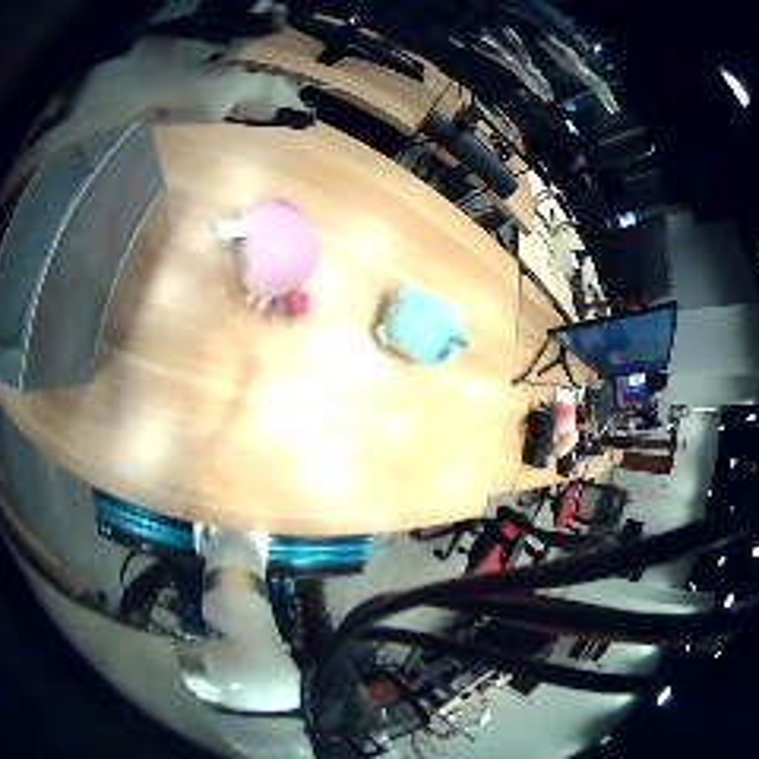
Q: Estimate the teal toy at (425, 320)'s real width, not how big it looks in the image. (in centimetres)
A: 14.8 centimetres.
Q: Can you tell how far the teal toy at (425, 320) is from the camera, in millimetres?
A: 355 millimetres.
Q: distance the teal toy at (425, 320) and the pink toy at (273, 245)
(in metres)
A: 0.233 metres.
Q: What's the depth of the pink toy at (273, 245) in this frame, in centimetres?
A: 23.8 centimetres.
